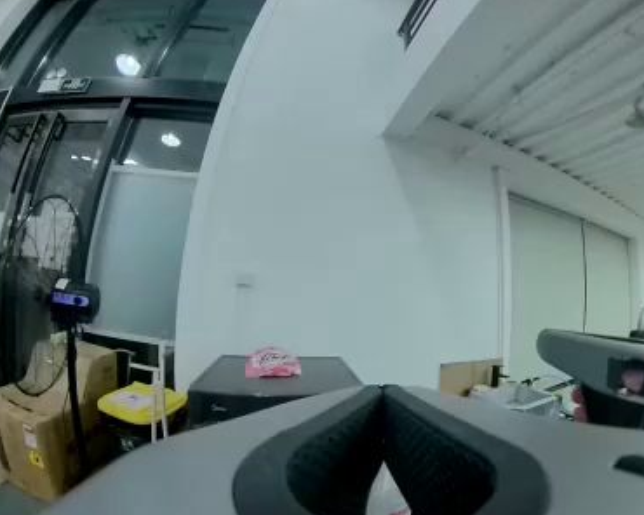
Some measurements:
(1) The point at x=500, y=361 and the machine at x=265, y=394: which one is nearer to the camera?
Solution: That would be the machine at x=265, y=394.
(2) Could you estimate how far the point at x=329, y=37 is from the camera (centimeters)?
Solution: The point at x=329, y=37 sits about 191 centimeters away.
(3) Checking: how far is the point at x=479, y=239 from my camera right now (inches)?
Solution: Close to 73 inches.
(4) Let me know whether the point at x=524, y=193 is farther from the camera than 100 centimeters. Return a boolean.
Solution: true
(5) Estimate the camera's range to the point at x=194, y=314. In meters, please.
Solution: About 1.51 meters from the camera.
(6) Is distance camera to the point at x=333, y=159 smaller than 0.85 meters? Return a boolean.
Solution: false
